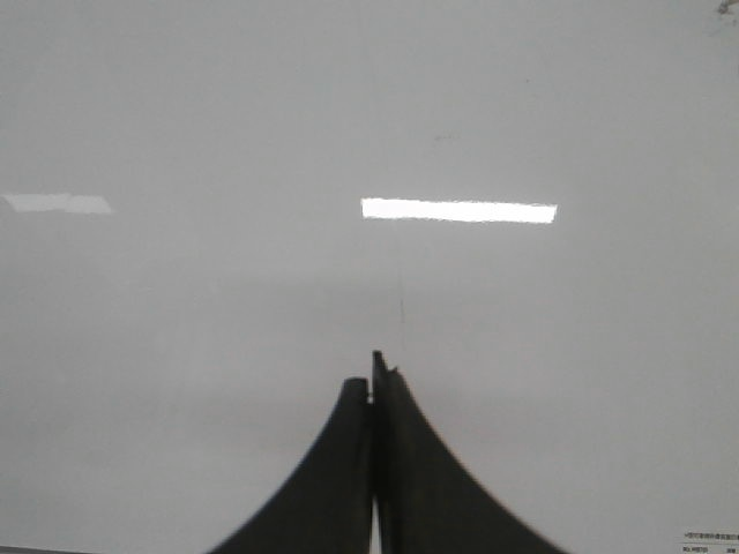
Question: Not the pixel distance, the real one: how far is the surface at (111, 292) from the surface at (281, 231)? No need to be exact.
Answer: Around 11 centimetres.

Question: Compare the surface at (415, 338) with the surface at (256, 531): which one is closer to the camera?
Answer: The surface at (256, 531).

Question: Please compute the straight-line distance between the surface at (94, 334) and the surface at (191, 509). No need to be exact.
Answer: Around 12 centimetres.

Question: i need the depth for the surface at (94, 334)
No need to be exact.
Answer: Around 34 centimetres.

